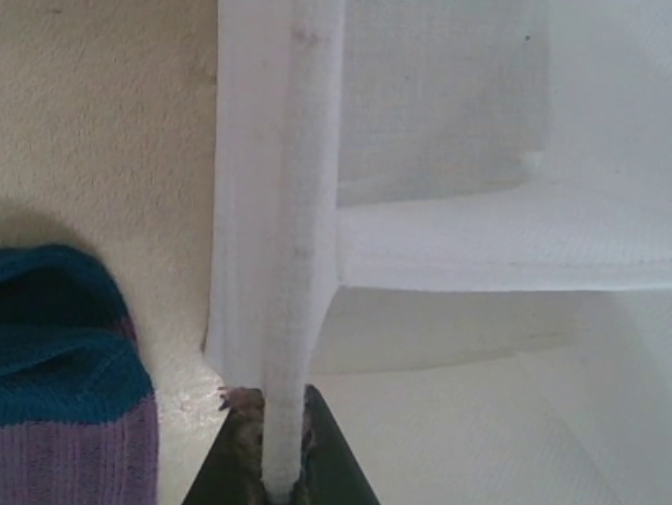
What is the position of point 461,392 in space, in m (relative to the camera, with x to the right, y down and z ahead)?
(0.038, 0.042, 0.204)

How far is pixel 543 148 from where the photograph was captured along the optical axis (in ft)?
0.62

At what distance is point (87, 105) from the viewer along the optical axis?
0.470 feet

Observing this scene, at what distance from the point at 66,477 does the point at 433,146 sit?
129 millimetres

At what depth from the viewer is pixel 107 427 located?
0.504ft

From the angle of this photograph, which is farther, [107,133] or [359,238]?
[359,238]

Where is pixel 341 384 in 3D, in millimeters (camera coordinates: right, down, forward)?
(1, 37, 187)

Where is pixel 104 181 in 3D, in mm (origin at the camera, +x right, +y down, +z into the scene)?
(-57, -17, 150)

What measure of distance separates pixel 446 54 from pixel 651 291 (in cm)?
10.6

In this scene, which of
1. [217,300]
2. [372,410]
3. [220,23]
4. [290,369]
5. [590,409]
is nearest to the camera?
[290,369]

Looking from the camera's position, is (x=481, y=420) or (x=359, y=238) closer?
(x=359, y=238)

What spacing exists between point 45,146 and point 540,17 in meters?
0.14

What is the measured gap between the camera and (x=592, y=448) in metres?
0.23

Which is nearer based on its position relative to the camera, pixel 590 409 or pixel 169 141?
pixel 169 141

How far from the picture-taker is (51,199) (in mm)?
148

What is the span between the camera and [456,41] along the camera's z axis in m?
0.17

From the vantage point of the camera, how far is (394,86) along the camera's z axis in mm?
166

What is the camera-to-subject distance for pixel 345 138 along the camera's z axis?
164 millimetres

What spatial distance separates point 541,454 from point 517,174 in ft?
0.31

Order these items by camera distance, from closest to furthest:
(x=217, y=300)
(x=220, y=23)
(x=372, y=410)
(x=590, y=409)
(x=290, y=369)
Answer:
(x=290, y=369), (x=220, y=23), (x=217, y=300), (x=372, y=410), (x=590, y=409)

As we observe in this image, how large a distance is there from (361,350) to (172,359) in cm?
5.3

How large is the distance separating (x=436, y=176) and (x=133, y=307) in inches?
3.50

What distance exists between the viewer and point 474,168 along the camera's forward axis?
18.2 cm
